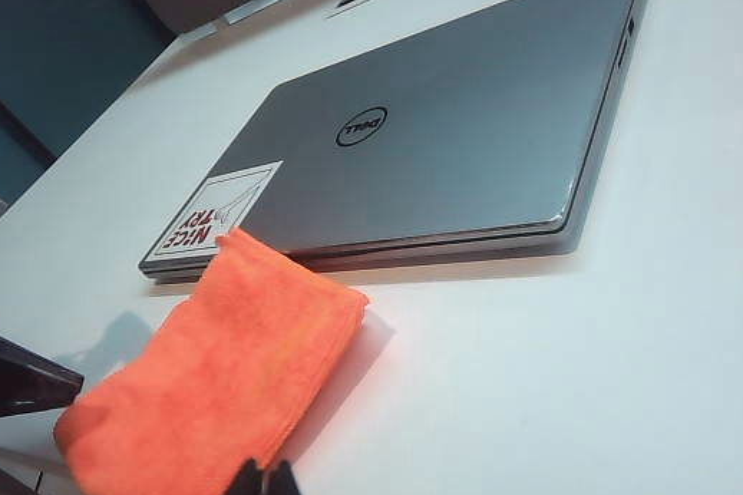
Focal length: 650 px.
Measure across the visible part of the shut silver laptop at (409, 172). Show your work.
Actual size ≈ 32.2 cm
Opposite edges: (141, 270), (619, 96)
Apparent size = sqrt((619 - 141)^2 + (270 - 96)^2) = 509 px
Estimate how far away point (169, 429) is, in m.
0.319
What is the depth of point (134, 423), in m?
0.336
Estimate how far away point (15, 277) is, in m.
0.663
